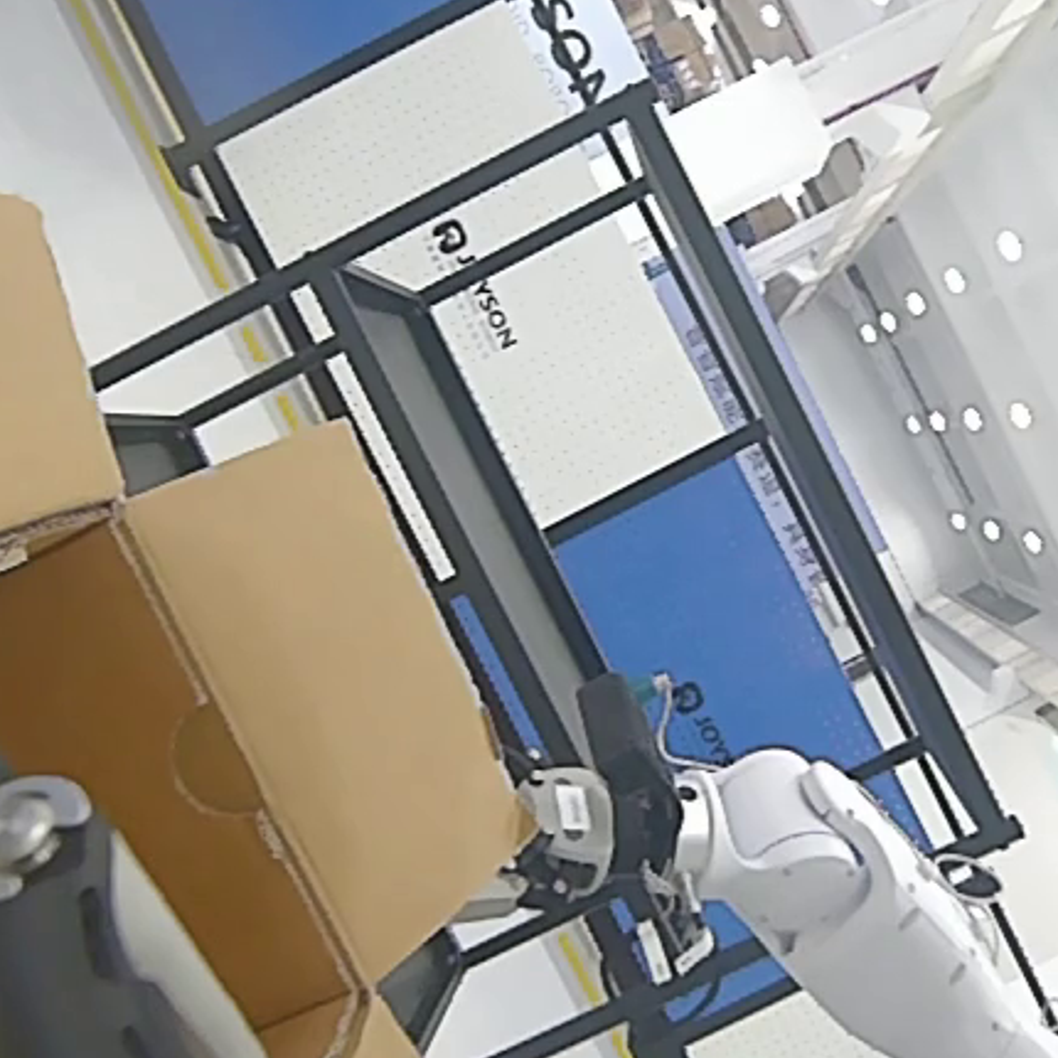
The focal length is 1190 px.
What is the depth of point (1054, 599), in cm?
764.0
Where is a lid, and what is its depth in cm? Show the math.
Pixel: (301, 601)
Endpoints: (232, 464), (456, 908)
Span in the image = √((456 − 232)² + (908 − 464)²) = 497 px
Physical span ≈ 22.3 cm
Depth = focal length × physical span / span in the image = 1190 × 22.3 / 497 = 53.4 cm
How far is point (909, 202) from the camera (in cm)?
743.9
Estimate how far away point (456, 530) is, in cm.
110.5
